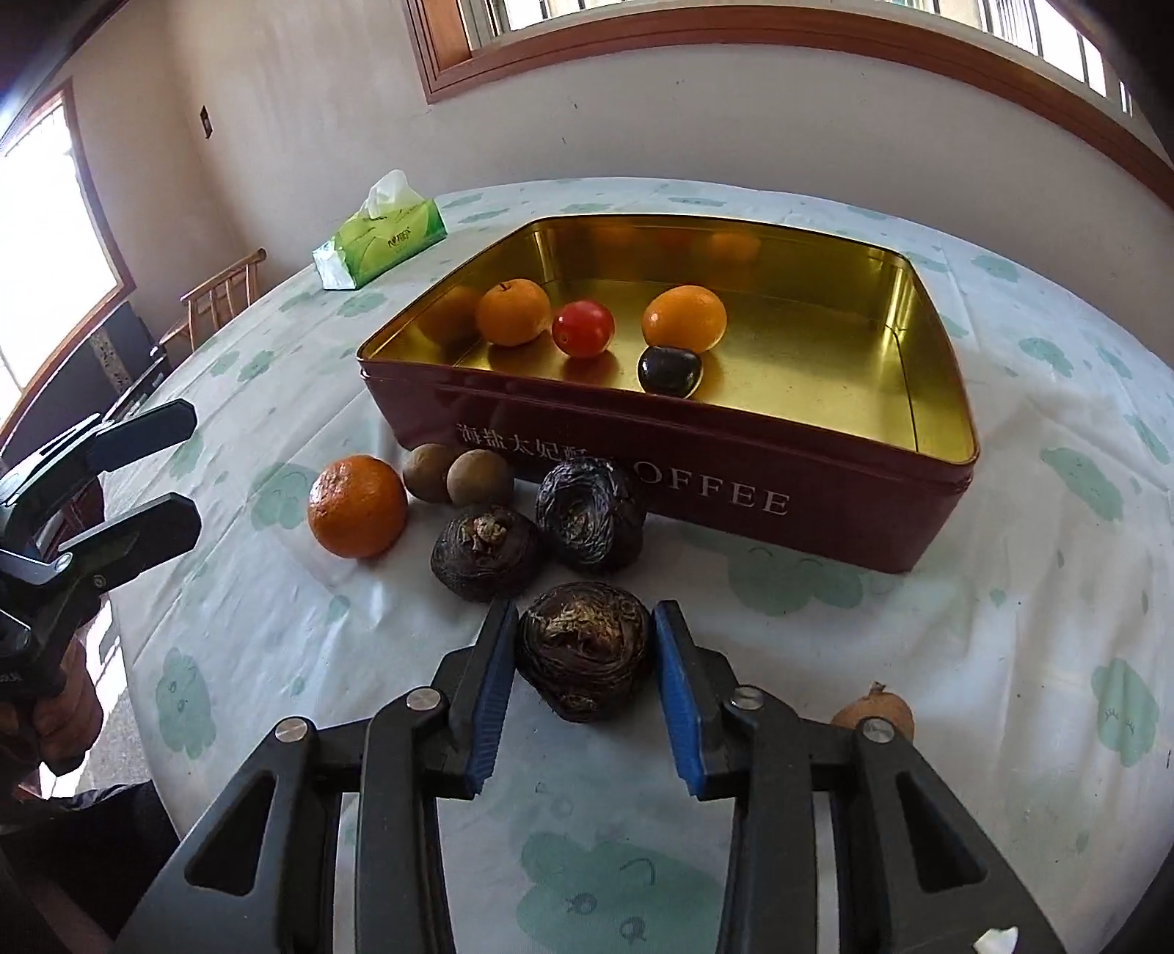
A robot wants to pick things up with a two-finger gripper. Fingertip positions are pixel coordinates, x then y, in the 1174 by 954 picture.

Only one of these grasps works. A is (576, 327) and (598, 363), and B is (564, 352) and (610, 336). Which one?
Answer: A

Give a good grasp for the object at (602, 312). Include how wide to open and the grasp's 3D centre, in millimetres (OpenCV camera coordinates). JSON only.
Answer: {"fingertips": [[515, 363], [652, 324]], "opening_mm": 75, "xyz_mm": [0, -81, 223]}

